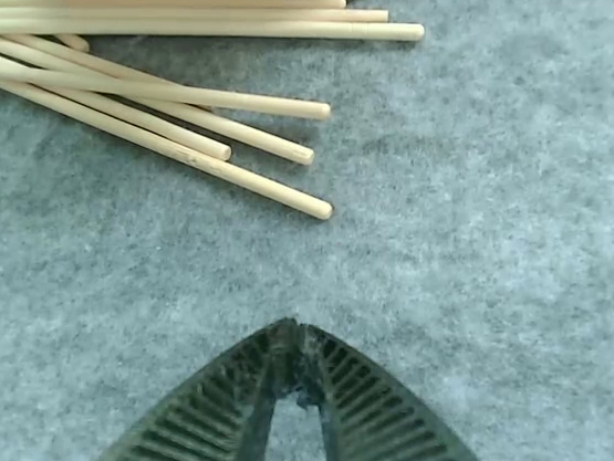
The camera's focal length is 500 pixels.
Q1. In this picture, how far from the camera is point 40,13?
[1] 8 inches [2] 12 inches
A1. 1

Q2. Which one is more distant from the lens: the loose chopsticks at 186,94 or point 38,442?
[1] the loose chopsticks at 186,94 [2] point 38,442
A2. 1

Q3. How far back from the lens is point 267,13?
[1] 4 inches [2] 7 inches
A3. 2

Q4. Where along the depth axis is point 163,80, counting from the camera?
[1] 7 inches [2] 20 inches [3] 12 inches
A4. 1

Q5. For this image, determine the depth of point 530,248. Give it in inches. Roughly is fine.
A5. 6 inches

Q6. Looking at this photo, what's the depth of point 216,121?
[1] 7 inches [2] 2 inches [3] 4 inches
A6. 1

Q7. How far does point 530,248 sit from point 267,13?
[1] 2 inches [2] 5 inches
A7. 2

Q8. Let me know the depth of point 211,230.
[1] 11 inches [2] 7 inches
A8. 2

